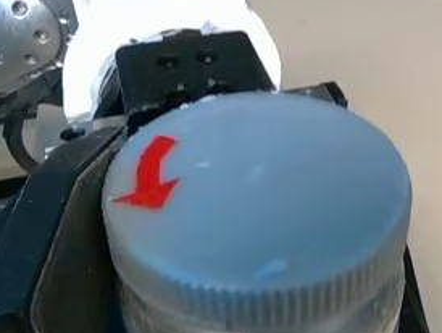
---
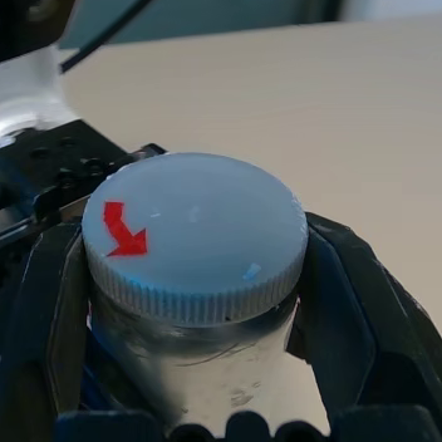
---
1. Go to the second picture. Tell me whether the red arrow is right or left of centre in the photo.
left
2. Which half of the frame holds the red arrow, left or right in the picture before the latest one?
left
